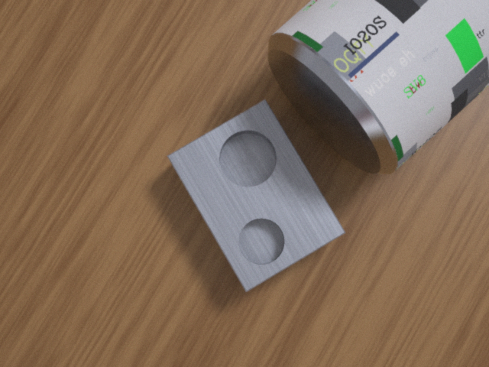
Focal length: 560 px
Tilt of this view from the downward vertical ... 5°
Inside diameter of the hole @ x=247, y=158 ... 25mm
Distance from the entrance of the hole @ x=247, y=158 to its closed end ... 8mm
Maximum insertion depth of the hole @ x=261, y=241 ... 7mm
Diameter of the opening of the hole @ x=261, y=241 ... 19mm
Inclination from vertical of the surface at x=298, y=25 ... 38°
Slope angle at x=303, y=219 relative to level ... 0°
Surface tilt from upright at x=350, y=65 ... 87°
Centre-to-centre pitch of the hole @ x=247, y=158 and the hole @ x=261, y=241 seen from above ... 36mm
